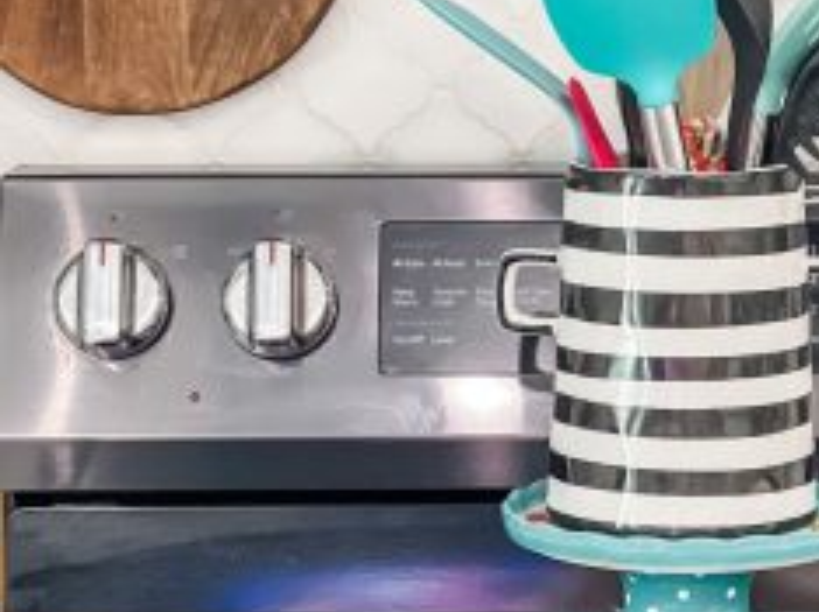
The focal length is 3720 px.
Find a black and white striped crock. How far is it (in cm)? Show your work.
Location: (684, 354)
Opposite edges: (680, 533), (687, 176)
Span in the image = √((687 - 680)² + (533 - 176)²) = 357 px
Real span ≈ 18.4 cm
Depth = focal length · real span / span in the image = 3720 · 18.4 / 357 = 191.7 cm
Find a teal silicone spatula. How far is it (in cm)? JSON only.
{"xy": [635, 19], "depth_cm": 193.4}
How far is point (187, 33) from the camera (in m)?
2.352
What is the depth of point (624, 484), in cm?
190.8
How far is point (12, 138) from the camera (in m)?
2.373
